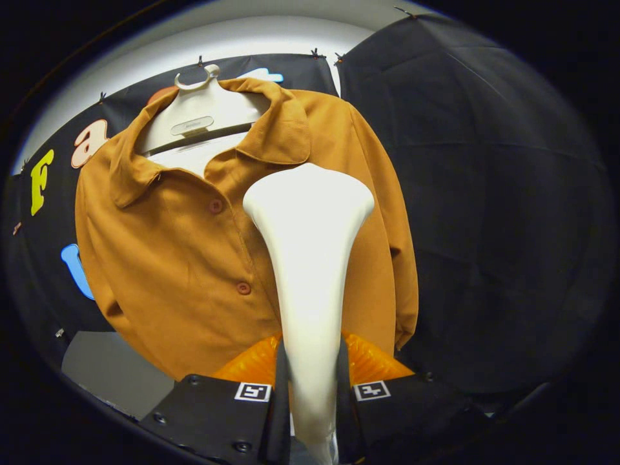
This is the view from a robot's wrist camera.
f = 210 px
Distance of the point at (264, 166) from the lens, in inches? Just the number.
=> 7.6
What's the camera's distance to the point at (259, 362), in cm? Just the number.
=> 8.6
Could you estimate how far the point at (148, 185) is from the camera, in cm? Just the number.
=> 15.5
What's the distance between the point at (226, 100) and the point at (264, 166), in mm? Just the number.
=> 120
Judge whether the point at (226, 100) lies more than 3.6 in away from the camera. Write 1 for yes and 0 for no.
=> 1
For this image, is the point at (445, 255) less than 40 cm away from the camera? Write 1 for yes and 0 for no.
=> 0
